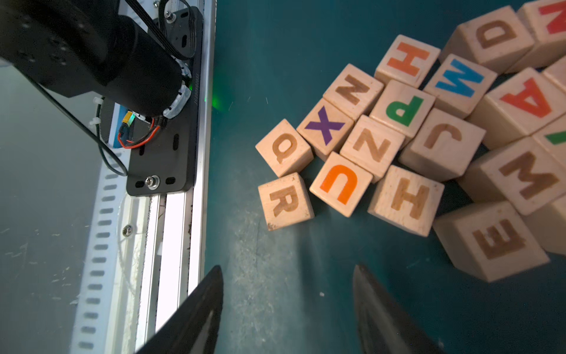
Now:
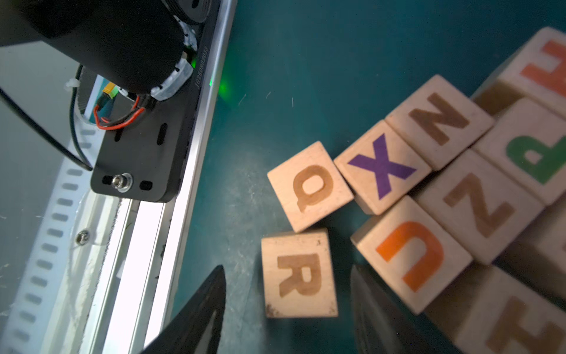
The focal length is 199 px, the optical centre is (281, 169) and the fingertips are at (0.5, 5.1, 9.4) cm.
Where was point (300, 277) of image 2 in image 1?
[285, 202]
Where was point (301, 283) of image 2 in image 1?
[286, 205]
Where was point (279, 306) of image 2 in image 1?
[275, 222]
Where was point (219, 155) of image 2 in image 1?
[220, 148]
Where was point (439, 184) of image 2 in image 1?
[350, 139]
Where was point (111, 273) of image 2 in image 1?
[153, 252]
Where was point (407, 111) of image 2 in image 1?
[334, 89]
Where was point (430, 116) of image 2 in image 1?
[347, 89]
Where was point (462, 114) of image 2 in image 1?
[365, 84]
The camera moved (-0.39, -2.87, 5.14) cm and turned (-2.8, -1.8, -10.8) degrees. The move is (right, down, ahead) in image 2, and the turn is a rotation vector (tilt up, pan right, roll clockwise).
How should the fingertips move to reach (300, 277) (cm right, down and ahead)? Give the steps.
Match in image 1: (285, 202)
Lens distortion: small
With the camera's turn undone = (285, 202) rotated by (2.8, 1.8, 10.8) degrees = (286, 193)
Parallax in y = 193 - 277 = -84 px
Pixels from centre = 193 - 169 = 24 px
Depth = (focal length * move down - pixels from centre * move ahead) / parallax = (199 * (-2.87) - 24 * 5.14) / (-84) = (-571.13 - 123.36) / (-84) = -694.49 / (-84) = 8.3 cm
Right of the camera ~ 0.8 cm
Down from the camera ~ 4.2 cm
Offset = (right, down, depth) - fingertips = (0.8, 4.2, 8.3) - (0.5, 5.1, 9.4) = (0.3, -0.9, -1.1) cm
Would closing now pinch that exact spot? maybe
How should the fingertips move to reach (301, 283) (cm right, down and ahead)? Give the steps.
Match in image 1: (286, 205)
Lens distortion: small
With the camera's turn undone = (286, 205) rotated by (2.8, 1.8, 10.8) degrees = (286, 196)
Parallax in y = 196 - 283 = -87 px
Pixels from centre = 196 - 169 = 27 px
Depth = (focal length * move down - pixels from centre * move ahead) / parallax = (199 * (-2.87) - 27 * 5.14) / (-87) = (-571.13 - 138.78) / (-87) = -709.91 / (-87) = 8.2 cm
Right of the camera ~ 0.8 cm
Down from the camera ~ 4.4 cm
Offset = (right, down, depth) - fingertips = (0.8, 4.4, 8.2) - (0.5, 5.1, 9.4) = (0.3, -0.7, -1.2) cm
Would closing now pinch that exact spot? maybe
